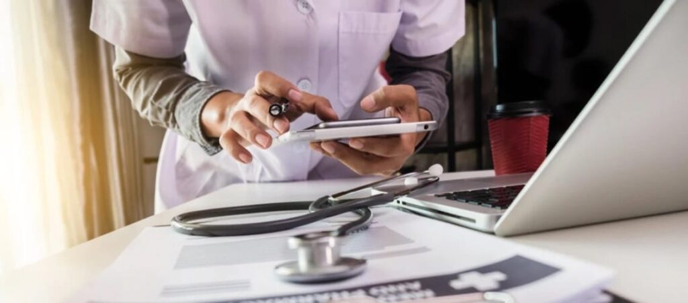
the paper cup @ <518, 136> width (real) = 8.4 cm
